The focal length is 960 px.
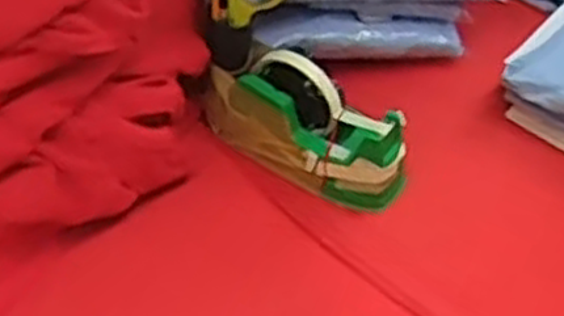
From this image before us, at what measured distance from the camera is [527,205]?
2.590ft

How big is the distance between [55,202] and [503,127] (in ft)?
1.310

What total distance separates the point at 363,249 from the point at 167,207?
16.2 centimetres

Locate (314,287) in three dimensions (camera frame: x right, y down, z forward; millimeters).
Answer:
(25, 96, 728)

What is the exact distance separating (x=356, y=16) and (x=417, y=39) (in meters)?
0.064

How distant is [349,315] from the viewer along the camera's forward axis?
711 mm

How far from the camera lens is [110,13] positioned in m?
0.660

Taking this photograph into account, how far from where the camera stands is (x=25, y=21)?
0.627 meters

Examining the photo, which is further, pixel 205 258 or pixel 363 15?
pixel 363 15

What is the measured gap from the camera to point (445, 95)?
34.66 inches

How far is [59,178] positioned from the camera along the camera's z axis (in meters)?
0.710

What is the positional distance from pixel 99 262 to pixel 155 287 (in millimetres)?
49

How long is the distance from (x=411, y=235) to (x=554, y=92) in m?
0.183

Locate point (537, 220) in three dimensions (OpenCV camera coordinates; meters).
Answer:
(0.208, 0.051, 0.780)

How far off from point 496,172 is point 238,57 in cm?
24.2

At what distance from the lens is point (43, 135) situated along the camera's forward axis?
0.714 m

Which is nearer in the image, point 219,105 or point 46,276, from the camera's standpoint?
point 46,276

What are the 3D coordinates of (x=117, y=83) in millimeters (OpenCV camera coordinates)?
(-124, -57, 730)

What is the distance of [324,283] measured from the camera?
731mm

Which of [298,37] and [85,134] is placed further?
[298,37]

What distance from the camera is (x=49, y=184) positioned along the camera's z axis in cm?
70.8
